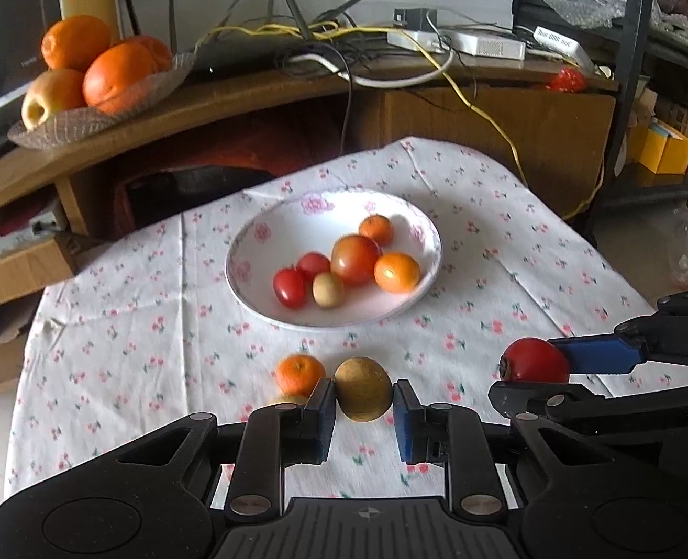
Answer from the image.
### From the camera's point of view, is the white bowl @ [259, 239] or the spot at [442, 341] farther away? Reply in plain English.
The white bowl @ [259, 239] is the farther one.

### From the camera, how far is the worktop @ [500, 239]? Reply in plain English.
It's 0.369 meters away.

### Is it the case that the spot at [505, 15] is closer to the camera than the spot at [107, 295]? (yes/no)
no

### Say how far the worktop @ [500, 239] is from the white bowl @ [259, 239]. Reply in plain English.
Best guess: 0.236 meters.

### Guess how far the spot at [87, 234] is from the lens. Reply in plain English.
Roughly 0.408 meters.

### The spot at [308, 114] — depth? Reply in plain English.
0.593 meters or so.

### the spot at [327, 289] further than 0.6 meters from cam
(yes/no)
no

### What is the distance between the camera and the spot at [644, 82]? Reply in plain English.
0.686 meters, roughly.

